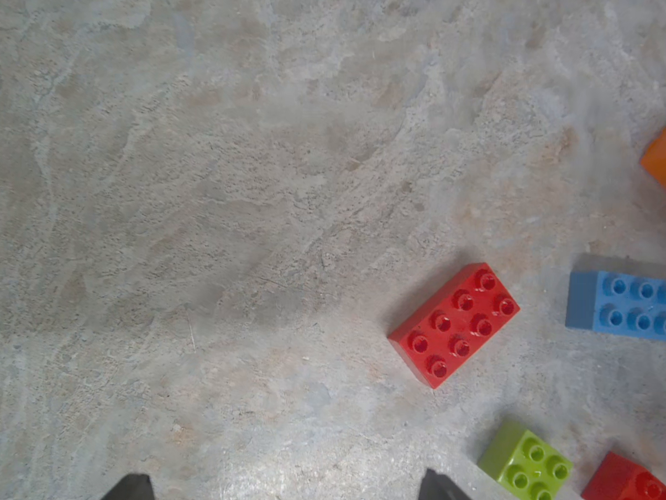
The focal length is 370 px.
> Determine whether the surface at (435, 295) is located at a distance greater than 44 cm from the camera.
No
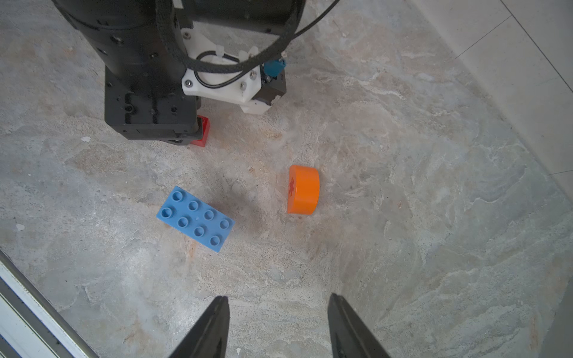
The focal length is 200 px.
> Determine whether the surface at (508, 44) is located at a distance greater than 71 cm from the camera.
No
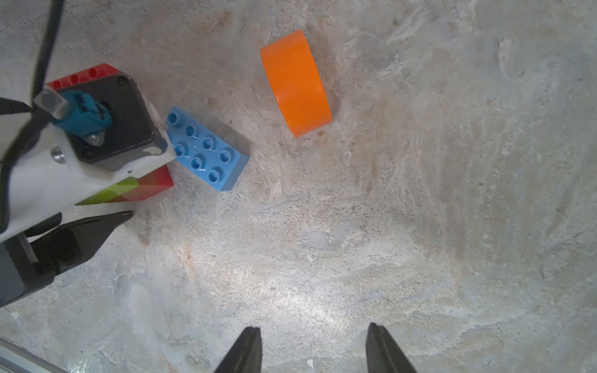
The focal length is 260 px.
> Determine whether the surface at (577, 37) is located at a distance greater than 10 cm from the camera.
Yes
